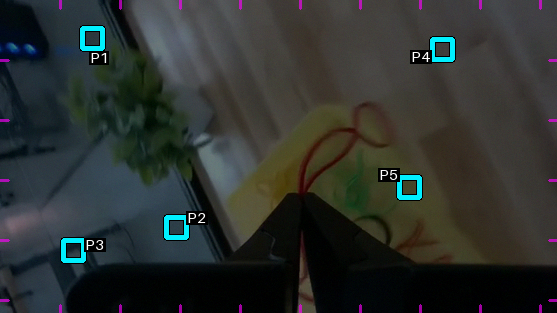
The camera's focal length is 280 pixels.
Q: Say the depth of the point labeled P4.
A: The range from the camera to the point labeled P4 is 0.8 feet.
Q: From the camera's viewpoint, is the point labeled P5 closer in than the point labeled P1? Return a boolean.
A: true
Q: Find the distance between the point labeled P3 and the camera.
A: The distance from the camera to the point labeled P3 is 8.5 feet.
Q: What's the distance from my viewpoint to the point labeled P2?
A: The point labeled P2 appears at a camera distance of 7.3 feet.
